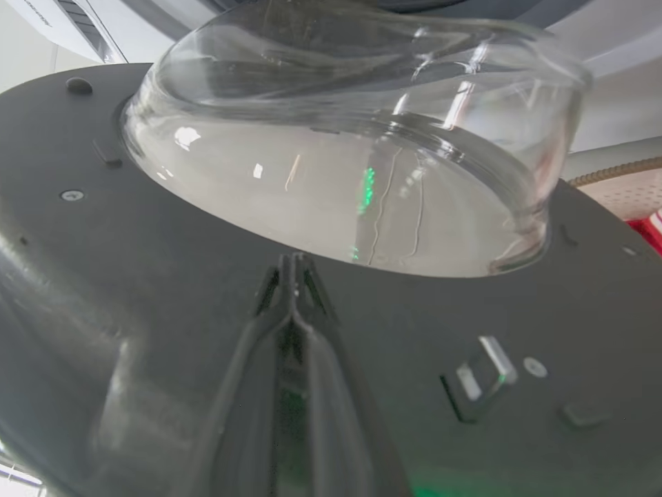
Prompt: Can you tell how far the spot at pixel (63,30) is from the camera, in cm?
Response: 35.9 centimetres

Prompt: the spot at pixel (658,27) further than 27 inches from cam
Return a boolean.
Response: False

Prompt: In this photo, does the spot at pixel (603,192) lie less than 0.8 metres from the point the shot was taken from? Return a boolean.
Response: True

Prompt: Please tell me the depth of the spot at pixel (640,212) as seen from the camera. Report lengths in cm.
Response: 47.3 centimetres

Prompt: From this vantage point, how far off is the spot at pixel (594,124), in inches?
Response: 17.7 inches

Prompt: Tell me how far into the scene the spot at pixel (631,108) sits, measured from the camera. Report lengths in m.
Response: 0.403 metres

